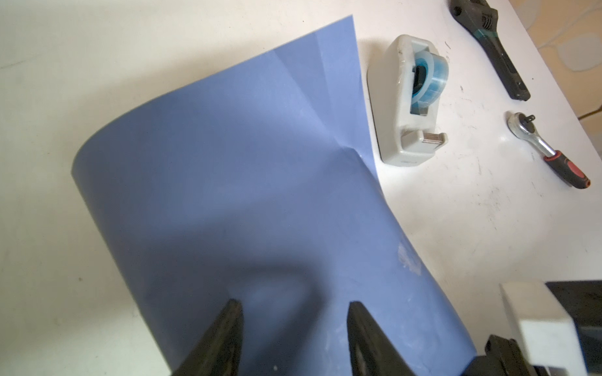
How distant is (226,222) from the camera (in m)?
0.10

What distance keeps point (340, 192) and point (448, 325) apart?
0.10 m

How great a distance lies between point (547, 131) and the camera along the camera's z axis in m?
0.35

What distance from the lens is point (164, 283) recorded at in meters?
0.09

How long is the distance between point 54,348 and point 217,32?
259mm

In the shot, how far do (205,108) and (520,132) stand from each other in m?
0.42

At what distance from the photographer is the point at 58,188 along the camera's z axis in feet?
0.48

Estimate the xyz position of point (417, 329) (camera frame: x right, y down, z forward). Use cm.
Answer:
(6.4, 7.3, 12.0)

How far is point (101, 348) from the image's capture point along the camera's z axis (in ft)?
0.44

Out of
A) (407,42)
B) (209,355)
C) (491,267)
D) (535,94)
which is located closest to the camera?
(209,355)

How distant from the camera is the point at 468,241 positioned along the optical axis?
249 millimetres

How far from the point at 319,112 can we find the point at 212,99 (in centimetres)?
5.8

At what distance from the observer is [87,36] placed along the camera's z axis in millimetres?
177

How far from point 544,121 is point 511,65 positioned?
0.330 feet

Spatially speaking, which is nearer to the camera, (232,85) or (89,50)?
(232,85)

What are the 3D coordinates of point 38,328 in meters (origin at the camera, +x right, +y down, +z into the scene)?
(-0.161, 0.081, 0.129)

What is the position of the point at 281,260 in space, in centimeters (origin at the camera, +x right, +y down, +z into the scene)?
(-1.0, 3.3, 10.5)

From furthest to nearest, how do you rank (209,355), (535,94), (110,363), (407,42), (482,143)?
(535,94)
(482,143)
(407,42)
(110,363)
(209,355)

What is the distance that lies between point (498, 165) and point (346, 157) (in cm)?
29.0

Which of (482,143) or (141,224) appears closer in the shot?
(141,224)

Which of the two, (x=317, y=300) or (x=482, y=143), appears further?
(x=482, y=143)

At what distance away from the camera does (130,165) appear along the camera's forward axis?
9.6 cm

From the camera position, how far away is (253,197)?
10.7 cm
